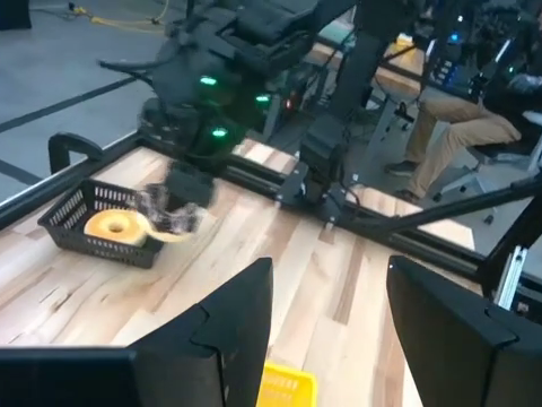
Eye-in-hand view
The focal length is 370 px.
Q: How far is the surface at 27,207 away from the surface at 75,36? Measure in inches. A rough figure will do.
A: 149
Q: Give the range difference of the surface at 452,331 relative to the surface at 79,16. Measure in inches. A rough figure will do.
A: -159
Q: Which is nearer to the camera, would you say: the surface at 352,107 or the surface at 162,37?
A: surface at 352,107
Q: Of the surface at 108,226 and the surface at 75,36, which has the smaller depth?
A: surface at 108,226
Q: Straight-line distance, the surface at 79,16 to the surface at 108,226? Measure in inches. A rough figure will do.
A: 178
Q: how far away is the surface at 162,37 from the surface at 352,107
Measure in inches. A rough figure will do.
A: 168
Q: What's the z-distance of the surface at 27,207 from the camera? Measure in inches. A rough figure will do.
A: 22
